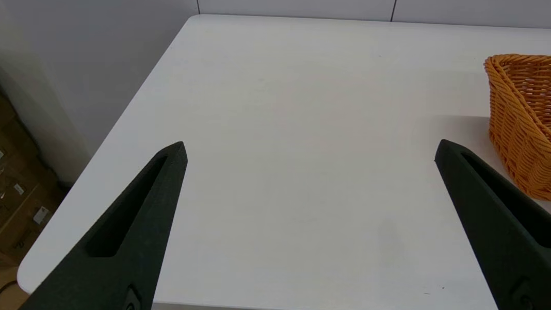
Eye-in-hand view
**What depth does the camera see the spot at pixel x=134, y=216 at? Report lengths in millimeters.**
~88 millimeters

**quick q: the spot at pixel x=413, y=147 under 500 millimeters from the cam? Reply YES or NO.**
YES

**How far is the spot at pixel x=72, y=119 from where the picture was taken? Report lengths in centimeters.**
~98.0 centimeters

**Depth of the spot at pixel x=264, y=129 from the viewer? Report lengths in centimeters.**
~43.1 centimeters

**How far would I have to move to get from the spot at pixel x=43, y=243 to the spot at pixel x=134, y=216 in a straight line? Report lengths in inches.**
~11.3 inches

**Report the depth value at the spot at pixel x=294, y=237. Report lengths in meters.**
~0.314 meters

